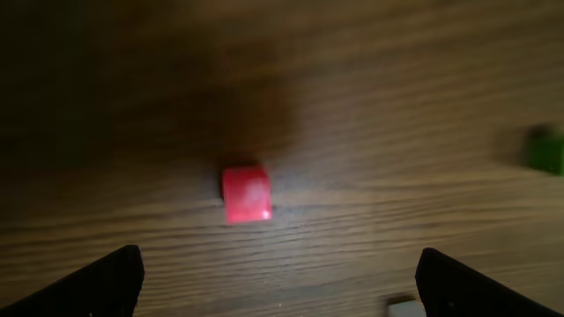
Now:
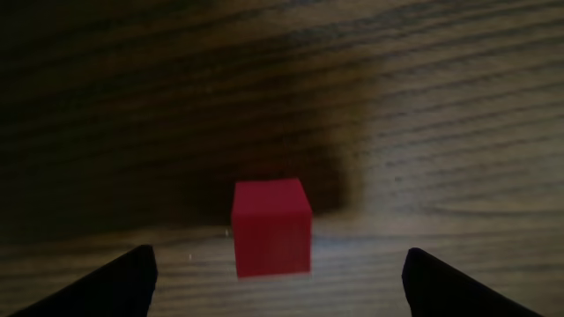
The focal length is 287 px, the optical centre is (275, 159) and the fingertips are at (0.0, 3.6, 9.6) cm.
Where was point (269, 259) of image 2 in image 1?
[246, 206]
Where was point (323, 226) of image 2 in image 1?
[281, 199]
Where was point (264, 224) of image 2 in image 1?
[242, 185]
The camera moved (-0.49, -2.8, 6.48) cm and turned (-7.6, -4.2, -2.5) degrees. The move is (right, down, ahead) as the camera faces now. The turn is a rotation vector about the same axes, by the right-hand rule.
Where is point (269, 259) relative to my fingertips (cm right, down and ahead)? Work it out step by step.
Same point in image 1: (246, 206)
Lens distortion: small
Without the rotation = (246, 206) rotated by (7.6, 4.2, 2.5) degrees = (266, 167)
Disparity in y = 167 - 259 = -92 px
Pixels from centre = 167 - 159 = 8 px
Depth = (focal length · move down - pixels from centre · move ahead) / disparity = (287 · (-2.8) - 8 · 6.48) / (-92) = (-803.6 - 51.84) / (-92) = -855.44 / (-92) = 9.3 cm
Right of the camera = (x - centre x) · depth / focal length = (269 - 275) · 9.3 / 287 = -0.2 cm
Down from the camera = (y - centre y) · depth / focal length = (259 - 159) · 9.3 / 287 = 3.2 cm
From the fingertips = (right, down, depth) - fingertips = (-0.2, 3.2, 9.3) - (0.0, 3.6, 9.6) = (-0.2, -0.4, -0.3) cm
If I closed now, would that point be between the fingertips? yes
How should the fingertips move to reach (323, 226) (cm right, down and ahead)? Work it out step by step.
Same point in image 1: (281, 199)
Lens distortion: small
Without the rotation = (281, 199) rotated by (7.6, 4.2, 2.5) degrees = (301, 161)
Disparity in y = 161 - 226 = -65 px
Pixels from centre = 161 - 159 = 2 px
Depth = (focal length · move down - pixels from centre · move ahead) / disparity = (287 · (-2.8) - 2 · 6.48) / (-65) = (-803.6 - 12.96) / (-65) = -816.56 / (-65) = 12.6 cm
Right of the camera = (x - centre x) · depth / focal length = (323 - 275) · 12.6 / 287 = 2.1 cm
Down from the camera = (y - centre y) · depth / focal length = (226 - 159) · 12.6 / 287 = 2.9 cm
From the fingertips = (right, down, depth) - fingertips = (2.1, 2.9, 12.6) - (0.0, 3.6, 9.6) = (2.1, -0.7, 3.0) cm
If I closed now, would that point be between the fingertips? no
